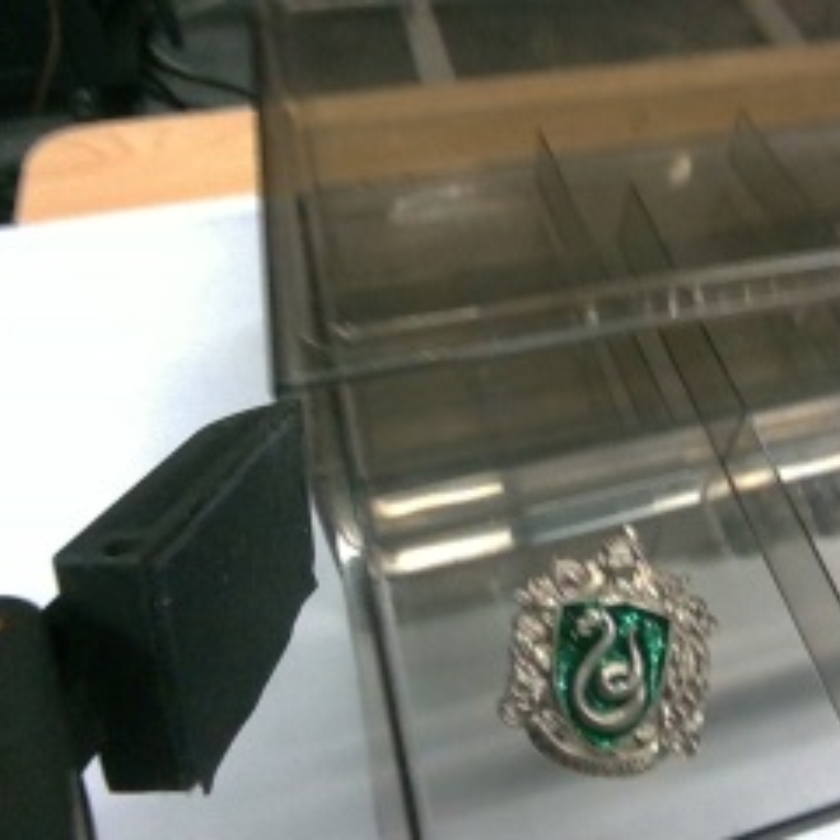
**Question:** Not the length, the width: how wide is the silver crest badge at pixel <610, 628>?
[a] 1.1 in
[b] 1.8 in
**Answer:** a

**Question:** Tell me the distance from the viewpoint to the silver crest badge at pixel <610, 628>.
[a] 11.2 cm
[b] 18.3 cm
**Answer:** a

